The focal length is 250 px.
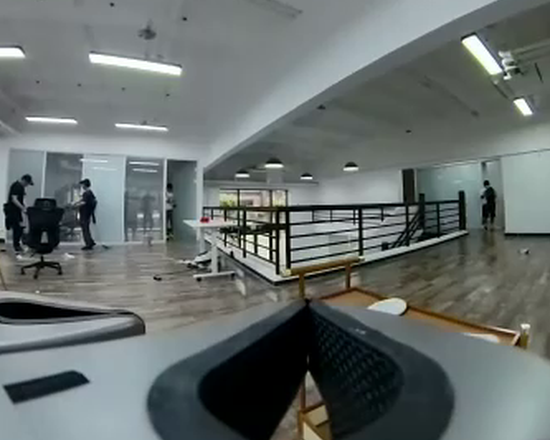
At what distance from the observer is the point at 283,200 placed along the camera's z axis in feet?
19.111

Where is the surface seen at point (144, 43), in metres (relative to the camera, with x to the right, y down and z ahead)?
(-2.191, -2.698, 3.236)

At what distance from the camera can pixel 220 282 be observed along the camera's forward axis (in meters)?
3.389

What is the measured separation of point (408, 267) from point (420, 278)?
2.116 ft

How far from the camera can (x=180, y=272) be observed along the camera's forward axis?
3.880 m

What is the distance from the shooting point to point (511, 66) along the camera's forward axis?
196.7cm

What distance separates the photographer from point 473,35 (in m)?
1.726

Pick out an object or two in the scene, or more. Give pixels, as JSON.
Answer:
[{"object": "slipper", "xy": [390, 308]}]

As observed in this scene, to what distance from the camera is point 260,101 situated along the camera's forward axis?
353.4 cm

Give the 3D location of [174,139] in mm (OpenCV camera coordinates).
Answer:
(-2602, -1962, 6016)

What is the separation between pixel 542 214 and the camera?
3547 millimetres

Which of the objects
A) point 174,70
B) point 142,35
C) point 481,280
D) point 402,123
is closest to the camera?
point 142,35

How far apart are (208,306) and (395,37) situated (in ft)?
9.583

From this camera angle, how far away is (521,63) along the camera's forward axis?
6.052 feet

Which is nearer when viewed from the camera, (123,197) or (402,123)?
(402,123)

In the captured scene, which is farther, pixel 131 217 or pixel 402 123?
pixel 131 217

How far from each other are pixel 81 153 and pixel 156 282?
15.385 feet

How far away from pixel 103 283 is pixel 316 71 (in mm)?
3658
